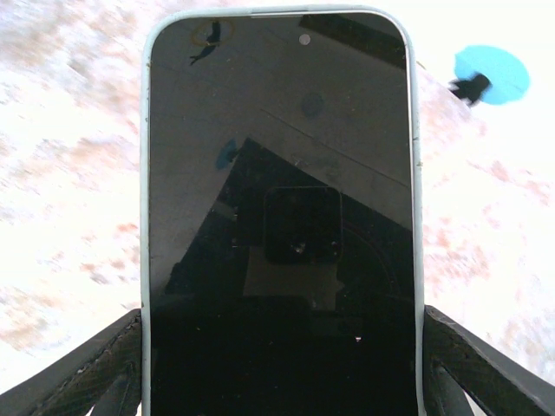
farther from lens, the spot at pixel column 243, row 170 or the spot at pixel column 57, row 334:
the spot at pixel column 57, row 334
the spot at pixel column 515, row 359 camera distance:
322 mm
the spot at pixel column 34, row 96 range from camera:
226 mm
nearer the camera, the spot at pixel column 517, row 95 or the pale blue phone case at column 146, row 217:
the pale blue phone case at column 146, row 217
dist the pale blue phone case at column 146, row 217 to the spot at pixel column 57, row 334:
166 mm
camera range to the spot at pixel column 401, row 156:
90 mm
